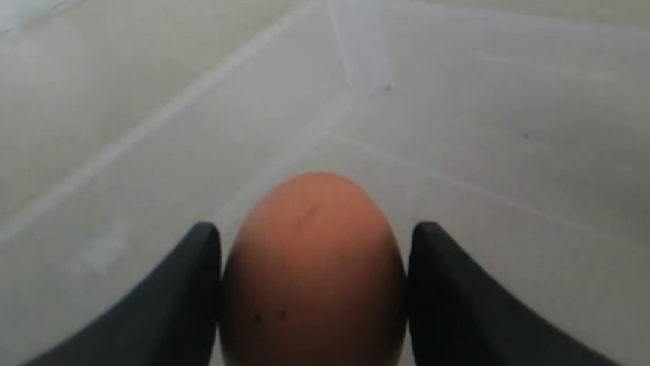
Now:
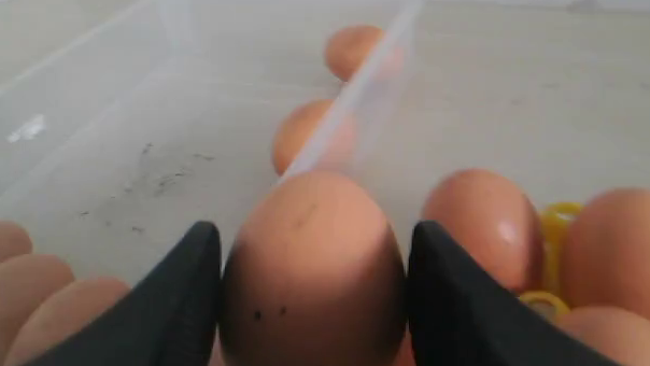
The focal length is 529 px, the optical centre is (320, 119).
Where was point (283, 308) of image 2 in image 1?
moved
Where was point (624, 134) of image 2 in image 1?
out of view
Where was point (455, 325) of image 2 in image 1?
on the gripper
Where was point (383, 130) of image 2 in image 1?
out of view
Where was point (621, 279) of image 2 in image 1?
out of view
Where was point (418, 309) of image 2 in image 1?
on the gripper
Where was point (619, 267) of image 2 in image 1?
out of view
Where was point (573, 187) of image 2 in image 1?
out of view
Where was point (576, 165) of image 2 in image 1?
out of view
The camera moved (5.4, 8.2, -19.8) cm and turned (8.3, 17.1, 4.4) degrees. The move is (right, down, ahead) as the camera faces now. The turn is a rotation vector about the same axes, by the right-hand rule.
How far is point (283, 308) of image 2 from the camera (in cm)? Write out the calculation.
Match in image 1: it moved, so can't triangulate
Depth ≈ 10.0 cm
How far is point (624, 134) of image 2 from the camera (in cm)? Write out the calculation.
Match in image 1: out of view, so can't triangulate
Depth ≈ 30.3 cm
